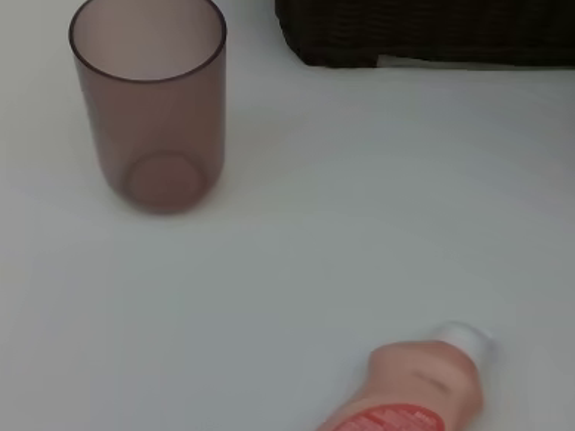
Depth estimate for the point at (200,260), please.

45.0 centimeters

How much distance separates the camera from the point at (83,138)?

49.5 centimeters

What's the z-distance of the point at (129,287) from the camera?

43.7 centimeters

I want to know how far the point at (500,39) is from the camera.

51.8 centimeters

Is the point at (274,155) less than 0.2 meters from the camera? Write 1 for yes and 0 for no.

0

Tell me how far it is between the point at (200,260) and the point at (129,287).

3.8 centimeters

